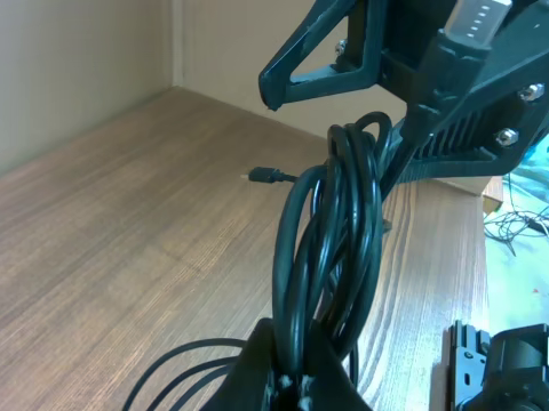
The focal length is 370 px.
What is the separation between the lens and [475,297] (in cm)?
57.3

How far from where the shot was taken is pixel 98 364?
417mm

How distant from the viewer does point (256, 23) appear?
80.3cm

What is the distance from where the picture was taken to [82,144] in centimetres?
72.1

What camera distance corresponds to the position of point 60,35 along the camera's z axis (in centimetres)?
63.8

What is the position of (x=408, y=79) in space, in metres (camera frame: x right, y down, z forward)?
(0.065, -0.061, 0.175)

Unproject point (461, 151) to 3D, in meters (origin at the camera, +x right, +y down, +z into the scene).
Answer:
(0.075, -0.022, 0.145)

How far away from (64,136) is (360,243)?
2.525 ft

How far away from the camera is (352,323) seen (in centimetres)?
9.6

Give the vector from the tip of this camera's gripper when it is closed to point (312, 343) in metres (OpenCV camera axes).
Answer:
(0.005, -0.005, -0.018)

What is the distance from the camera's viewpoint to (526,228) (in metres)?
2.11

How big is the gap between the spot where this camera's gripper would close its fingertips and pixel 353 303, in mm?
19

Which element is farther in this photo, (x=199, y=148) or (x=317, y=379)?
(x=199, y=148)

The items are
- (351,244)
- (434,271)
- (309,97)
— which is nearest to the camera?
(351,244)

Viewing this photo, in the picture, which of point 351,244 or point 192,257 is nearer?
point 351,244

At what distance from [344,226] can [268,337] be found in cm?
3.8

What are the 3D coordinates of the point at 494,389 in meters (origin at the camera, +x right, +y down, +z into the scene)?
(0.199, 0.167, 0.323)

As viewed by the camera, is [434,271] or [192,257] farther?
[434,271]

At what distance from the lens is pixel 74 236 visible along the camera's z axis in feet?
1.80

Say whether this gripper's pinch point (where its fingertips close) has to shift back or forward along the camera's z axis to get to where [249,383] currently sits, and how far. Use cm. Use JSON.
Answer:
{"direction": "back", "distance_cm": 3.3}

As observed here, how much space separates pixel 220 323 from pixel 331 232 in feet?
1.36

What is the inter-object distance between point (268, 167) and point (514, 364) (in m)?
0.54

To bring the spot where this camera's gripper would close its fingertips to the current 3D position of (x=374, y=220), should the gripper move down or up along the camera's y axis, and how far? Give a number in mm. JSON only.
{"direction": "up", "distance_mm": 30}

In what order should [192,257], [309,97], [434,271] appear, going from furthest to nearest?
[434,271] > [192,257] > [309,97]

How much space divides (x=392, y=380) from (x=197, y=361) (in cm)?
24.0

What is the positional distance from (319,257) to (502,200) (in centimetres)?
86.5

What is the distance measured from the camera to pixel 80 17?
660mm
